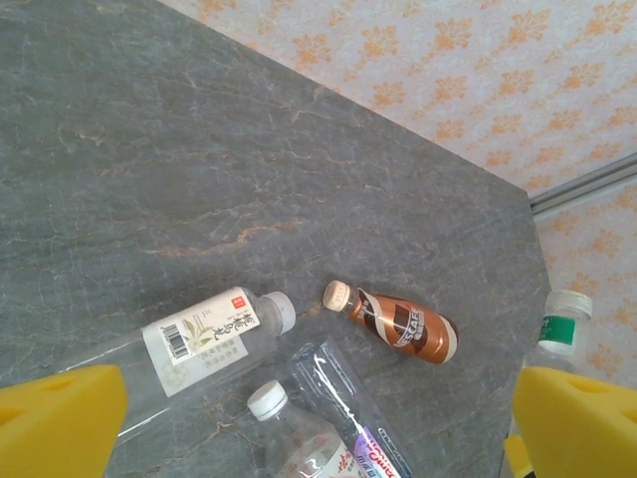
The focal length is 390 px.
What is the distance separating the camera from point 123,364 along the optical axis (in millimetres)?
313

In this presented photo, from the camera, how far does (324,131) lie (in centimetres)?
54.8

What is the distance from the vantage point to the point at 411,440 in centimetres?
44.6

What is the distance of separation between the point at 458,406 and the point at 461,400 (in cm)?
1.1

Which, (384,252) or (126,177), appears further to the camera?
(384,252)

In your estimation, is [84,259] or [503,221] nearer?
[84,259]

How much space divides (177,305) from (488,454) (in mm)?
443

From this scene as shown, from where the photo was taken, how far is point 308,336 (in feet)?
1.38

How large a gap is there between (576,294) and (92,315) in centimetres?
45.3

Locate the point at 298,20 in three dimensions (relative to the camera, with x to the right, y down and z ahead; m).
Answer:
(-0.020, -0.281, 0.499)

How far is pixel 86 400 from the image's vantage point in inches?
3.15

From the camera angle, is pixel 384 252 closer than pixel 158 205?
No

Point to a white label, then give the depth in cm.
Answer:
(200,334), 30.6 cm

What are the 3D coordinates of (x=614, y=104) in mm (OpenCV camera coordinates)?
(482, -217, 621)

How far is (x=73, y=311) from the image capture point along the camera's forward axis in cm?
30.7

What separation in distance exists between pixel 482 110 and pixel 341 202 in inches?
12.27

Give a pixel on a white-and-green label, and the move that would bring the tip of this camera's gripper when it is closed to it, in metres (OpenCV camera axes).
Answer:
(562, 330), offset (0.248, 0.055, 0.294)

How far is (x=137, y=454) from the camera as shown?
29.8 cm

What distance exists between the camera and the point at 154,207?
374 millimetres
